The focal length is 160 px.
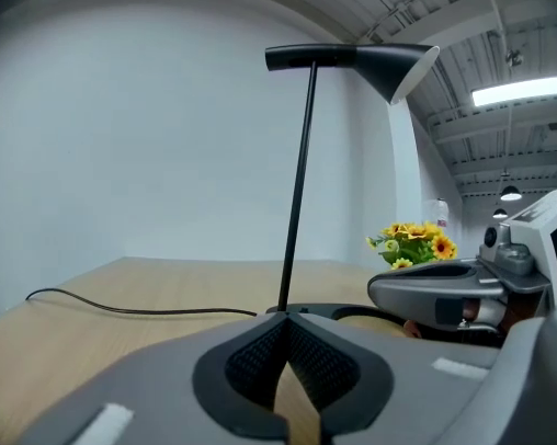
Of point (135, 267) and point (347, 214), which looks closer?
point (135, 267)

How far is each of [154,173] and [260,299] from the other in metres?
0.644

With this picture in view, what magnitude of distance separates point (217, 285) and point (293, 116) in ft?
3.061

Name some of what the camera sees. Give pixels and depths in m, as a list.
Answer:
- lamp (297,183): 0.207 m

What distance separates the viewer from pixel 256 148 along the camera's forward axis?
756 mm

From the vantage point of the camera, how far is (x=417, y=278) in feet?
0.318

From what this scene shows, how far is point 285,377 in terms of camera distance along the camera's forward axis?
11.5 centimetres

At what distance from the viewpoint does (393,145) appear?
0.951 m

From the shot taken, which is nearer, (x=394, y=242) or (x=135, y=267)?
(x=394, y=242)

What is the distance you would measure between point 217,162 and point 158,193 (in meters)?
0.274

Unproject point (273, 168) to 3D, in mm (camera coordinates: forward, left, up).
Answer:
(794, 25, 267)

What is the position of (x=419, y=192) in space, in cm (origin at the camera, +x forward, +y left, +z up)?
(112.0, -117.9, 26.9)

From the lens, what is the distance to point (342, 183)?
1.023 meters

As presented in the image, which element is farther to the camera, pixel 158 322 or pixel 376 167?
pixel 376 167

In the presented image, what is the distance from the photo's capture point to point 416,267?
0.115 meters

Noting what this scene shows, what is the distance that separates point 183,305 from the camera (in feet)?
0.762

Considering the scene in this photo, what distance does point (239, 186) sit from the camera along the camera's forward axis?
718 mm

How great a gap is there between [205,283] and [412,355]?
1.288 feet
